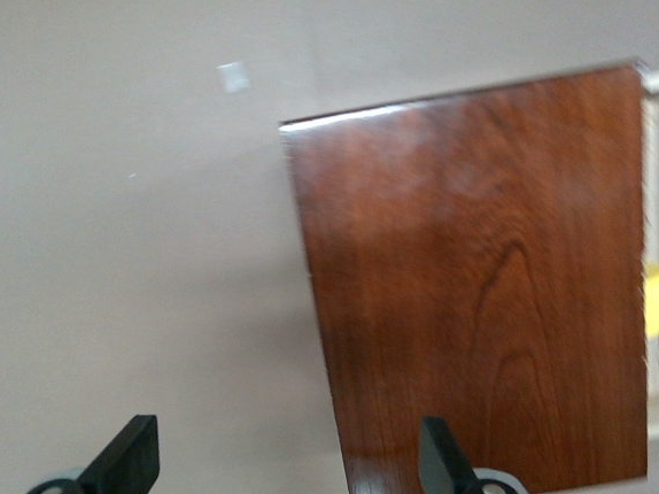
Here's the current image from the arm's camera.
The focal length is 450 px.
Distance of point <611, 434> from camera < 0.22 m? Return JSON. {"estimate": false}
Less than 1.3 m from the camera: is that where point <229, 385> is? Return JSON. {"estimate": true}
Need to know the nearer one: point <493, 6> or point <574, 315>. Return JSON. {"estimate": "point <574, 315>"}
